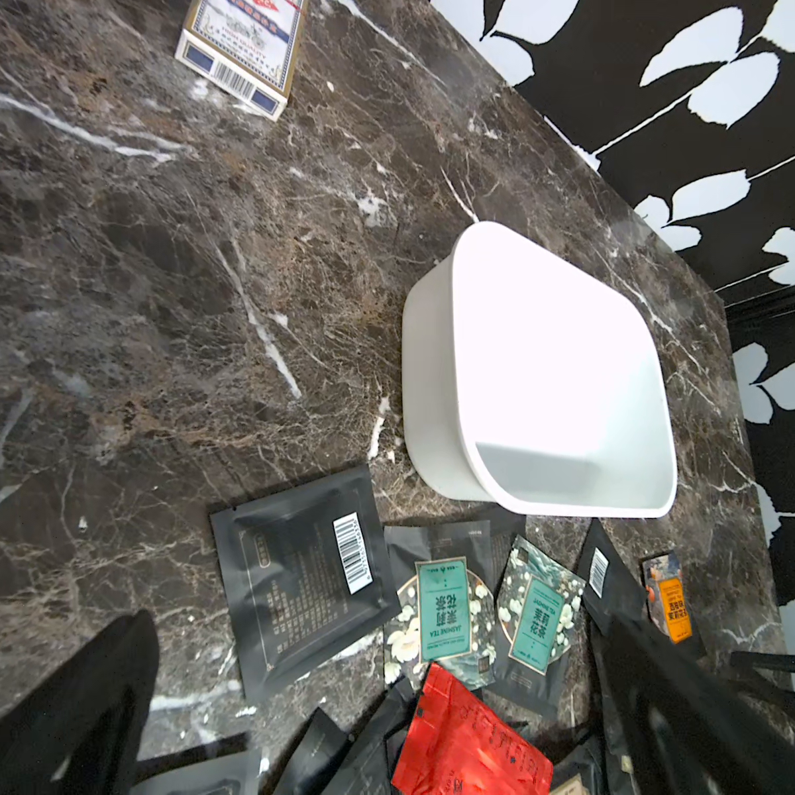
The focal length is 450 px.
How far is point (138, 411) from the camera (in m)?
0.192
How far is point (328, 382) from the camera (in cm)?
25.3
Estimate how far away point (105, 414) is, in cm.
18.5
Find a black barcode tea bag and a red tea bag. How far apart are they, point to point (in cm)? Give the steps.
Black barcode tea bag: pixel (307, 575), depth ~ 21.6 cm
Red tea bag: pixel (466, 754), depth ~ 22.8 cm
Difference across the image ~ 12.1 cm
Depth difference = 22.8 - 21.6 = 1.2 cm
Straight-line distance = sqrt(difference across the image**2 + depth difference**2) = sqrt(12.1**2 + 1.2**2) = 12.2 cm
